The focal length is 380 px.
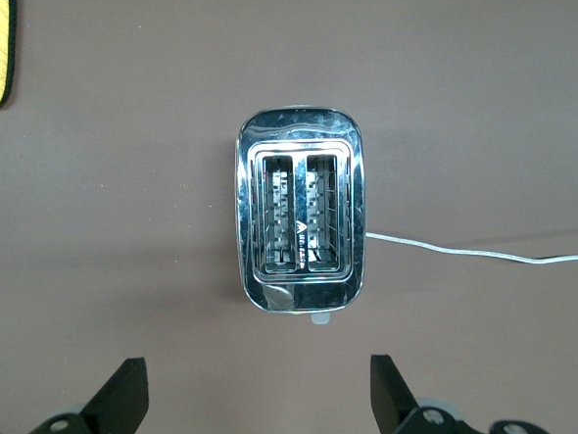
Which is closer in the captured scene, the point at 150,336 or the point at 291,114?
the point at 291,114

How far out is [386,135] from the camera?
2.047 feet

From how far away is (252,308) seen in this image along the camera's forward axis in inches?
25.32

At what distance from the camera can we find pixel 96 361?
64.5 centimetres

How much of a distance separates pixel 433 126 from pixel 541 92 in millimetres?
185

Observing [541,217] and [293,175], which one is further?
[541,217]

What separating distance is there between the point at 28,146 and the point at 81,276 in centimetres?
23.0

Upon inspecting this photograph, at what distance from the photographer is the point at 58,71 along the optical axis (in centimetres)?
60.4

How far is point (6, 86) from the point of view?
590mm

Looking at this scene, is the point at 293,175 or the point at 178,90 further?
the point at 178,90

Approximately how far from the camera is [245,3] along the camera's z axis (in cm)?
60.3

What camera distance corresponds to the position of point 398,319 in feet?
2.131

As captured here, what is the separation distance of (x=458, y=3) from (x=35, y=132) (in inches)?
28.09

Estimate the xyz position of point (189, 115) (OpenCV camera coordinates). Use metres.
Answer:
(-0.161, -0.165, 0.615)

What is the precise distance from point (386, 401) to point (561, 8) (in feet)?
2.449

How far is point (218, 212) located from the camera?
24.74 inches

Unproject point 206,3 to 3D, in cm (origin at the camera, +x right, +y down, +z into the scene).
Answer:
(-13.1, -33.9, 60.2)

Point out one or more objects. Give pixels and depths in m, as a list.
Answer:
- toaster [302,219]: 0.452 m
